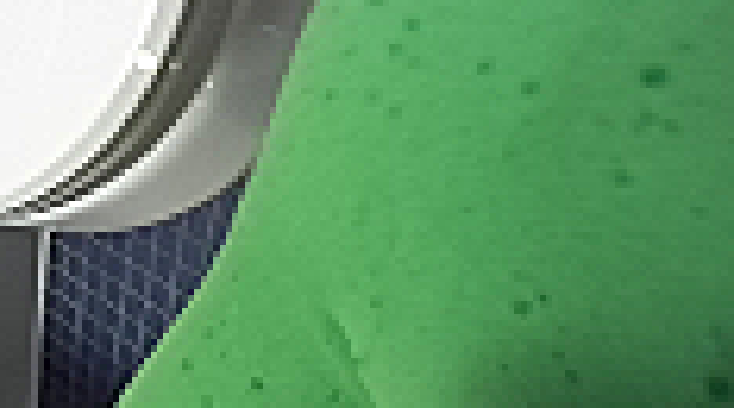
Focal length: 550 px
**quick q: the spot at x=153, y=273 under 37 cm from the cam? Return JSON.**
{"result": false}

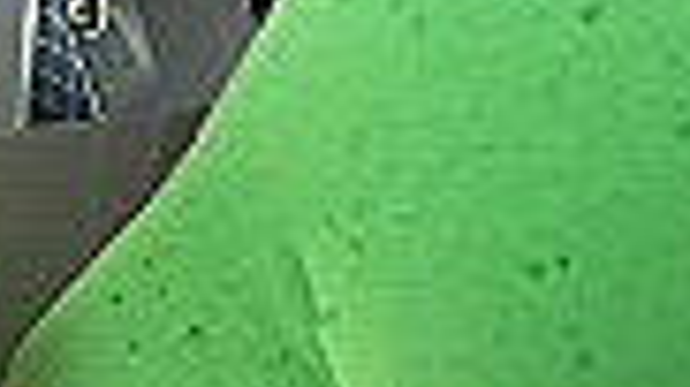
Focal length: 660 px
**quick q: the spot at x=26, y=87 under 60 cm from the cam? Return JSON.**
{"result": false}

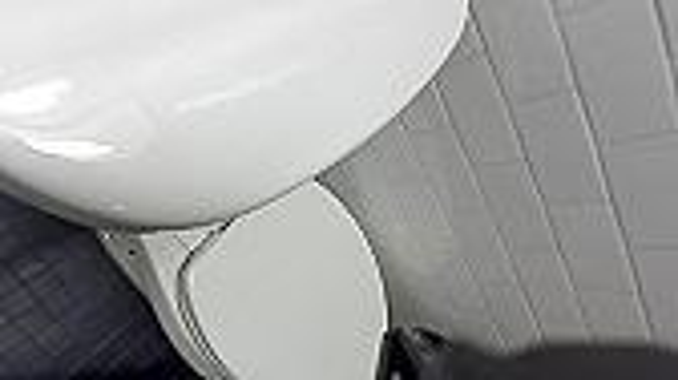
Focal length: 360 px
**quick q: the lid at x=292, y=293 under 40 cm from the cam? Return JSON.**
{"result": false}

